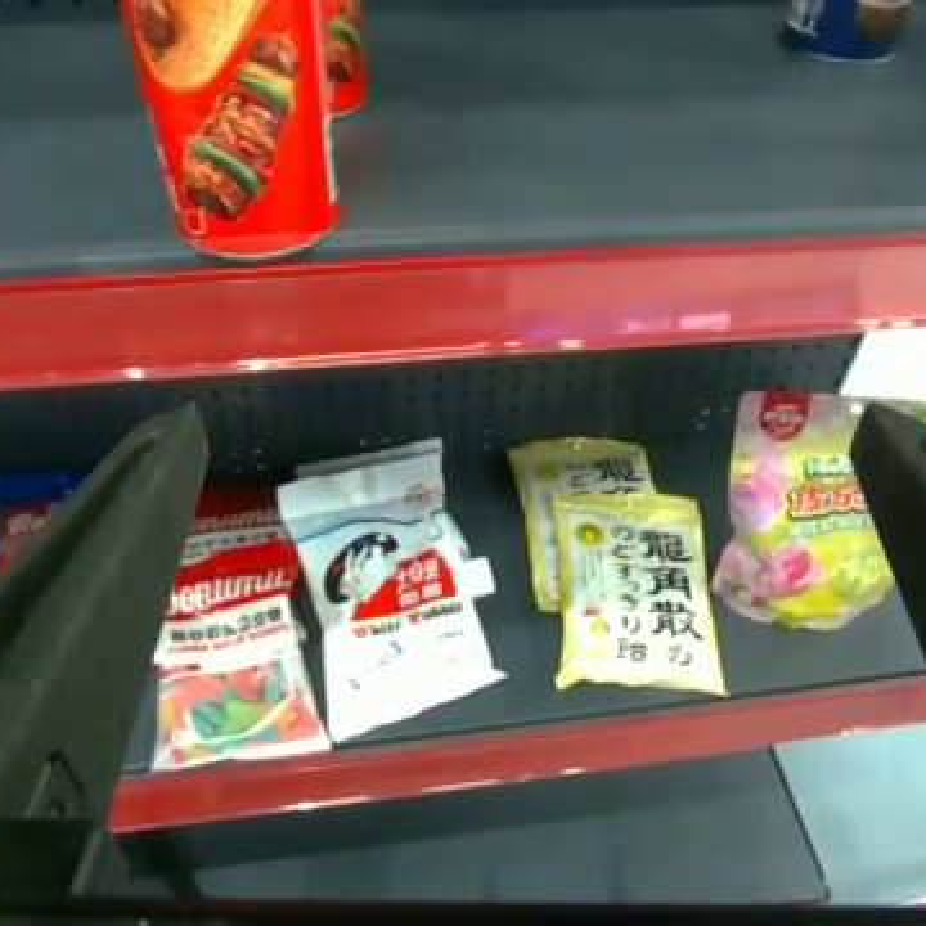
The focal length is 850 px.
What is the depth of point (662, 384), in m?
0.86
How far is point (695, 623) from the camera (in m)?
0.70
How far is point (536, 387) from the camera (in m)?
0.84
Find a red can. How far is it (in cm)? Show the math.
Position in the image: (232, 65)
Edge pixels: (157, 132), (327, 119)
Apparent span = sqrt((327 - 157)**2 + (132 - 119)**2) = 170 px
Real span ~ 5.9 cm
Distance from the camera = focal length * real span / apparent span = 850 * 5.9 / 170 = 29.5 cm
